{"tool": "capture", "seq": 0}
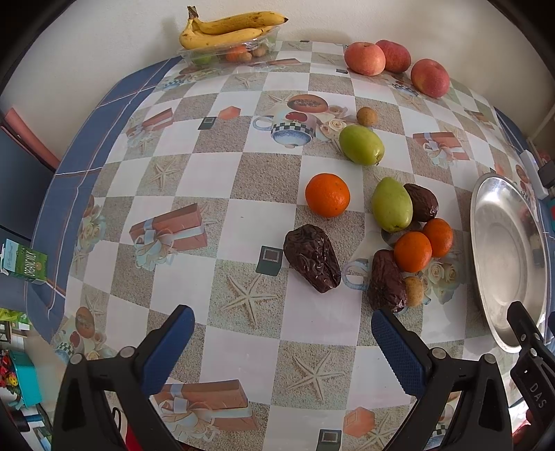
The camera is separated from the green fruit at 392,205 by 0.156 m.
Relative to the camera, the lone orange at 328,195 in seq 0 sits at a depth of 0.162 m.
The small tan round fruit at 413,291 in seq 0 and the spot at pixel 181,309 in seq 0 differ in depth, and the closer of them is the spot at pixel 181,309 in seq 0.
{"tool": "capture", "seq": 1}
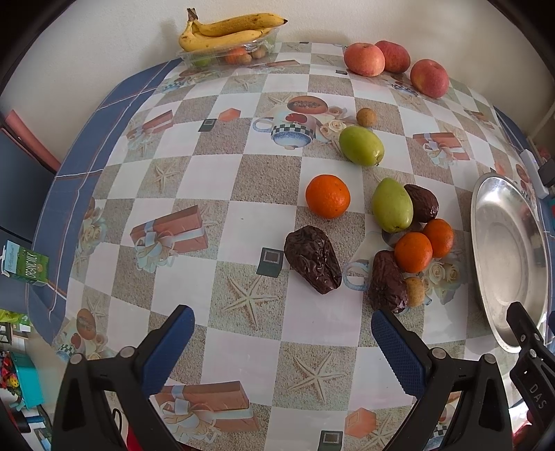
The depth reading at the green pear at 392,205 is 0.156 m.
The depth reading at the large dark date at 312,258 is 0.152 m.
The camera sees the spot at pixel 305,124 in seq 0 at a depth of 0.222 m.
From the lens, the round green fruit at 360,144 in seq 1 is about 0.176 m away.
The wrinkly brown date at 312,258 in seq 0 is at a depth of 0.152 m.
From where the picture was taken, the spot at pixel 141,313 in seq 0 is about 0.173 m away.
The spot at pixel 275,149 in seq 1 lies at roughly 0.217 m from the camera.
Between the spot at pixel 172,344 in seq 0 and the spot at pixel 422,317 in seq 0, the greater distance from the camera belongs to the spot at pixel 422,317 in seq 0.
